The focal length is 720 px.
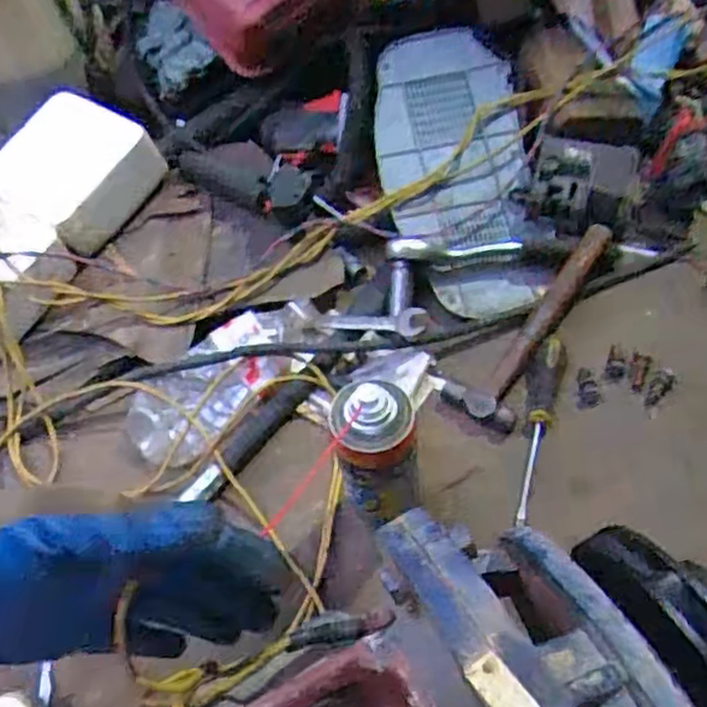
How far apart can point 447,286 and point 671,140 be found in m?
0.27

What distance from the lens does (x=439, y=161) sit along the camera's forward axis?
2.583 ft

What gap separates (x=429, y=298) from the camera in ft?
2.49

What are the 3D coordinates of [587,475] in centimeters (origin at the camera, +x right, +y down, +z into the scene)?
(20.6, 10.7, 63.5)

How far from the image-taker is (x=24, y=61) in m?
0.86

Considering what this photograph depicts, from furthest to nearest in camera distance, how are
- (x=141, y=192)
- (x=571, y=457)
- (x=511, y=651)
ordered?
(x=141, y=192) > (x=571, y=457) > (x=511, y=651)

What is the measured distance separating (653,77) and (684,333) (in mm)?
295

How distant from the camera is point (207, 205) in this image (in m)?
0.82

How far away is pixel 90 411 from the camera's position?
736 mm

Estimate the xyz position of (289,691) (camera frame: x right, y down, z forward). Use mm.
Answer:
(-25, 131, 279)

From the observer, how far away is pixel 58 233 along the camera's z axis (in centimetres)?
76.2

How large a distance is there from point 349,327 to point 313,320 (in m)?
0.04

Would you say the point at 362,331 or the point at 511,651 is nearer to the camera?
the point at 511,651

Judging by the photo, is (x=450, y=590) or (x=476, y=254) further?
(x=476, y=254)

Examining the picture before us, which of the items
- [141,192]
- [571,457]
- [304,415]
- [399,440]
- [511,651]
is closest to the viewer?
[511,651]

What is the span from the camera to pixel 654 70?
78.9 cm

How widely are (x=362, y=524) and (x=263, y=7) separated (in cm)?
57.6

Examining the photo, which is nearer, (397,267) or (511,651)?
(511,651)

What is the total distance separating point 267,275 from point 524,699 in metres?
0.55

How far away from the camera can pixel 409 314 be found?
2.351ft

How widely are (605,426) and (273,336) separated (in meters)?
0.33

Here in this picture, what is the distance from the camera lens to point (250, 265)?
2.519 feet

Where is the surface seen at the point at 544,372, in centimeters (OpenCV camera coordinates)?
(18.2, 1.8, 68.7)
